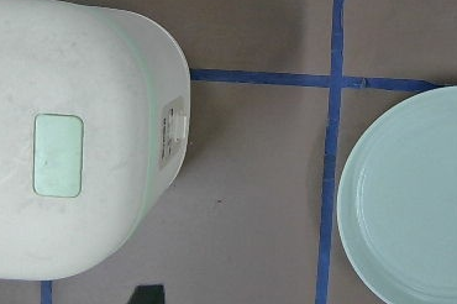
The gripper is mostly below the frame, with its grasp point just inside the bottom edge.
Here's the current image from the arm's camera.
Horizontally, the cooker is offset from the gripper to the left.
In the gripper's frame, the cooker sits relative to its pointing line, up or down, at 0.033 metres up.
The axial distance from the jaws to the cooker is 0.153 metres.
